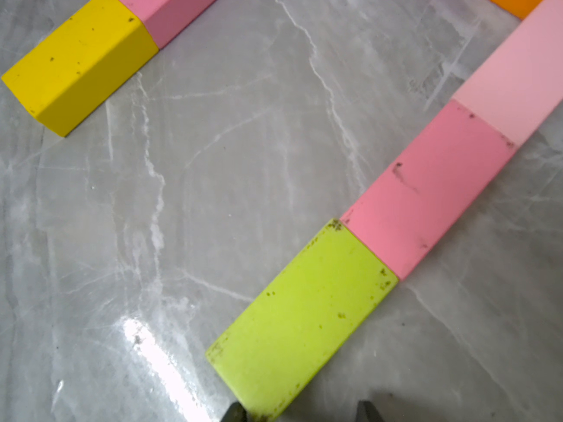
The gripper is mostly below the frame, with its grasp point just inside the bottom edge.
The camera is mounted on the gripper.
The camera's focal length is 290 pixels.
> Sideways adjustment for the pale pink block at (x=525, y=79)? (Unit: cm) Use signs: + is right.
+8.0
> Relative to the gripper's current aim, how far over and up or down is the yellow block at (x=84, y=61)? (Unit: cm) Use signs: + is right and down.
-9.5, -10.1
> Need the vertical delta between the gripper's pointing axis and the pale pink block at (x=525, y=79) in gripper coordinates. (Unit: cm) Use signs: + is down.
-9.3
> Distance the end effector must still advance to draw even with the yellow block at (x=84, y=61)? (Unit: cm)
8.3
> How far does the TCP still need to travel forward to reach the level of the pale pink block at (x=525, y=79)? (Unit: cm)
5.8
